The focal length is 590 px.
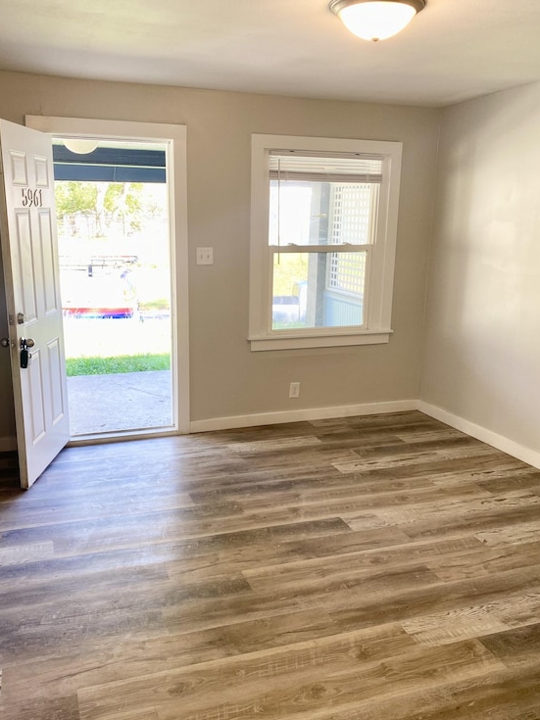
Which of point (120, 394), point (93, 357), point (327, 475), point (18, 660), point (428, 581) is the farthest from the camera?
point (93, 357)

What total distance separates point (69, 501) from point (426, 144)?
364 centimetres

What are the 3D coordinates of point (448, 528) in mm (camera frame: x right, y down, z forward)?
(920, 871, 3067)

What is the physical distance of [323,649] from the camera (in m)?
2.15

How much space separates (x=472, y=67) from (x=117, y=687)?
136 inches

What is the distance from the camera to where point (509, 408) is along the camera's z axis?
4.11m

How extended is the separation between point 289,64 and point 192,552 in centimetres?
262

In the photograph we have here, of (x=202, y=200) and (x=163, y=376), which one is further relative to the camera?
(x=163, y=376)

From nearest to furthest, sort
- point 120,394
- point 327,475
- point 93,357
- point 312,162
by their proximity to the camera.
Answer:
point 327,475 → point 312,162 → point 120,394 → point 93,357

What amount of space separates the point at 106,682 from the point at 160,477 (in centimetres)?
168

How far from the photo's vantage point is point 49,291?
372cm

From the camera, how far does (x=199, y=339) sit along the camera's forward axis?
167 inches

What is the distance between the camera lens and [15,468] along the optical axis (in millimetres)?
3678

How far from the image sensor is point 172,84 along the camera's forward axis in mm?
3835

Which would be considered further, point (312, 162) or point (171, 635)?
point (312, 162)

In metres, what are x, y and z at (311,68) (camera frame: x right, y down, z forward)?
(0.23, -1.63, 3.38)

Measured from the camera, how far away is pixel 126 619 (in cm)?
228

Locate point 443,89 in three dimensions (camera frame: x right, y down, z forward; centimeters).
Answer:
(113, -175, 394)

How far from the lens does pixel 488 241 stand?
422 cm

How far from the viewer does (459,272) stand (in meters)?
4.52

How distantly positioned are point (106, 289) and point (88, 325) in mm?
567

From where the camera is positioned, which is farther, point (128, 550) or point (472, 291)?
point (472, 291)

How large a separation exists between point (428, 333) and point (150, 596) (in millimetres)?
3277
